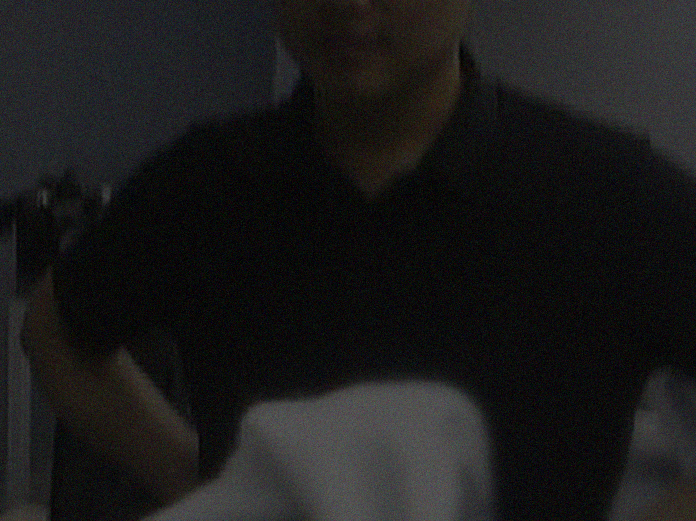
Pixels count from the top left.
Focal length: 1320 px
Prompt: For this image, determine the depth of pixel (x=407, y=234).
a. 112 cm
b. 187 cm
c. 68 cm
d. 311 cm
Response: a

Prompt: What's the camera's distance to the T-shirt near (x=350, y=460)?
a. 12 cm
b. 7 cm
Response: a

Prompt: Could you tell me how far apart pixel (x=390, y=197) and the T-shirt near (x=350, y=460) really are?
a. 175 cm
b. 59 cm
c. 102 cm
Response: c

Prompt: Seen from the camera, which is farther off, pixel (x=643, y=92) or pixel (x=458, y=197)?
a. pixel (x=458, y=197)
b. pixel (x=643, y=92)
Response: b

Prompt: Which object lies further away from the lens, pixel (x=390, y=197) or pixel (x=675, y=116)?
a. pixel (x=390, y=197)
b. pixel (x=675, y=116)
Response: b

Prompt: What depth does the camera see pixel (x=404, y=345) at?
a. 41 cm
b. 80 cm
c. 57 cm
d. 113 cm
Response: d

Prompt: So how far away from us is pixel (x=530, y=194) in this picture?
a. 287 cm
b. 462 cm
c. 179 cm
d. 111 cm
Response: d

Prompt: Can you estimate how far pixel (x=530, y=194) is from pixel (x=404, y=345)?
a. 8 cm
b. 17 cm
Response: b

